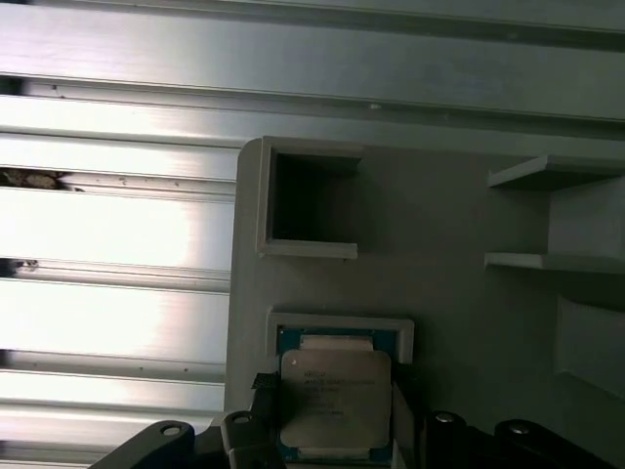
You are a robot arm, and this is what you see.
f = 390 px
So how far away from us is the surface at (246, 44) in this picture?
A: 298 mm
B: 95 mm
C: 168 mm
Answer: C
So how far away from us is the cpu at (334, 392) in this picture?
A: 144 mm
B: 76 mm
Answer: A
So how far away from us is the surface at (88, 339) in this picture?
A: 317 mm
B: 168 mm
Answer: B
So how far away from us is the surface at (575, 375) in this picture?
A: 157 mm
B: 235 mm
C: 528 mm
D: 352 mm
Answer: A
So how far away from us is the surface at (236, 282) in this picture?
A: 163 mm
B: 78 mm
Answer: A
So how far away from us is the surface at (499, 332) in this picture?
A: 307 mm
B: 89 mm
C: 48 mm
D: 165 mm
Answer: D
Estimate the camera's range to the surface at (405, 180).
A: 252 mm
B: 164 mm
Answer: B
